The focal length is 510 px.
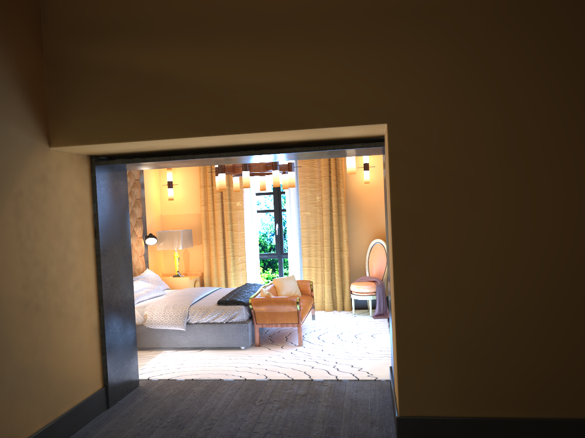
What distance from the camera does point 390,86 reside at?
11.2 ft

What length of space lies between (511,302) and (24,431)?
3350 mm

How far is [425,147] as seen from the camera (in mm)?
3386

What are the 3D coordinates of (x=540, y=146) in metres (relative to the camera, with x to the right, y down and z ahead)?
(1.61, -0.54, 3.28)

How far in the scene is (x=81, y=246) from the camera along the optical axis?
4.16 meters

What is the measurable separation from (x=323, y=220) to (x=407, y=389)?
16.0 ft

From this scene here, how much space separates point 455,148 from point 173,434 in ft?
9.55

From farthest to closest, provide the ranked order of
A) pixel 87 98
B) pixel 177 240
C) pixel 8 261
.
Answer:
pixel 177 240
pixel 87 98
pixel 8 261

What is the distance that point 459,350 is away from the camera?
3.41 metres

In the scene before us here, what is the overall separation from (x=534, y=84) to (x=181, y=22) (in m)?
2.43

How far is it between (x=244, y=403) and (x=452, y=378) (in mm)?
1844

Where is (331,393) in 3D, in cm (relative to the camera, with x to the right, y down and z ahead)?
(34, 146, 453)

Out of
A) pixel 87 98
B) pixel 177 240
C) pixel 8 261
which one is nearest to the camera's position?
pixel 8 261

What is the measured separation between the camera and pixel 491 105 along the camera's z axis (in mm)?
3312

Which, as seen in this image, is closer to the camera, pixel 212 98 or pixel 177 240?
pixel 212 98

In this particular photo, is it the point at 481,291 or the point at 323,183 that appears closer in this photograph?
the point at 481,291

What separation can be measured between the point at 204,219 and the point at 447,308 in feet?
18.6

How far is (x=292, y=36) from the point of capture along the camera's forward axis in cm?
349

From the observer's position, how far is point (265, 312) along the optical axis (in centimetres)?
616

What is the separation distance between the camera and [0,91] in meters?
3.30

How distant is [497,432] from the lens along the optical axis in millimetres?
3372

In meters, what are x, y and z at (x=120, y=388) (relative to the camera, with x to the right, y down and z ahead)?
(-1.56, 1.45, 4.60)

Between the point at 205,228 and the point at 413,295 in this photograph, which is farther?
the point at 205,228
